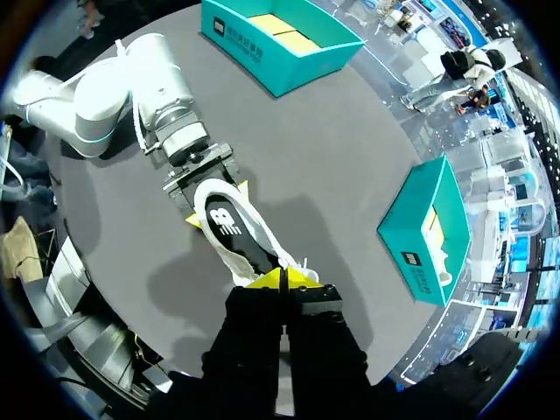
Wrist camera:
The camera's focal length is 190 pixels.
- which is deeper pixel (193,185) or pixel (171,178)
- Pixel (193,185).
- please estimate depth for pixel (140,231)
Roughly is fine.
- Roughly 276 millimetres.
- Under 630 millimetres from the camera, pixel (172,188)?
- Yes.
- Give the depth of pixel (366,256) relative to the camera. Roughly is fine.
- Roughly 417 millimetres.
